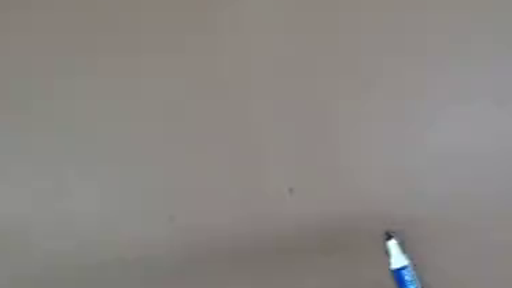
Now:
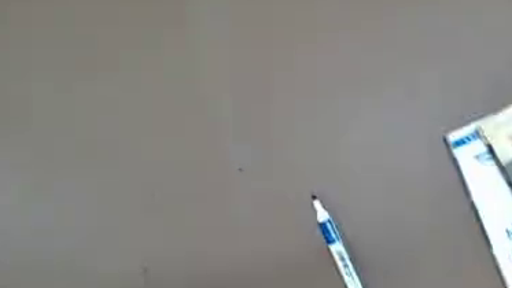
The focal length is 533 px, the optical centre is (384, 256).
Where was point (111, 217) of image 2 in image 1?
[121, 245]
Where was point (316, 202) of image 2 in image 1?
[391, 242]
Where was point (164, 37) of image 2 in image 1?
[199, 8]
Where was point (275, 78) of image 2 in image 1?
[345, 69]
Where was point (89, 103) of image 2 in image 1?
[100, 94]
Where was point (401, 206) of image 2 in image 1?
[507, 253]
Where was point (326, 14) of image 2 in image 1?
out of view
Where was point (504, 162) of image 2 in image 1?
out of view
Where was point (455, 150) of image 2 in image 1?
out of view
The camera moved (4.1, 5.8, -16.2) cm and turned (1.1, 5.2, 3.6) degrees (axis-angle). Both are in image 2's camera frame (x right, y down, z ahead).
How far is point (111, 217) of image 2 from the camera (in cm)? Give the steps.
Same point in image 1: (121, 245)
Lens distortion: small
Corrected for the turn = (121, 245) rotated by (-1.1, -5.2, -3.6) degrees = (58, 274)
Disparity in y = 274 - 217 = 57 px
Pixels from centre = 274 - 256 = 18 px
Depth = (focal length · move down - pixels from centre · move ahead) / disparity = (533 · 5.8 - 18 · (-16.2)) / 57 = (3091.4 - (-291.6)) / 57 = 3383 / 57 = 59.4 cm
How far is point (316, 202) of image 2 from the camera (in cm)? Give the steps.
Same point in image 1: (391, 242)
Lens distortion: small
Corrected for the turn = (391, 242) rotated by (-1.1, -5.2, -3.6) degrees = (342, 253)
Disparity in y = 253 - 202 = 51 px
Pixels from centre = 253 - 256 = -3 px
Depth = (focal length · move down - pixels from centre · move ahead) / disparity = (533 · 5.8 - (-3) · (-16.2)) / 51 = (3091.4 - 48.6) / 51 = 3042.8 / 51 = 59.7 cm
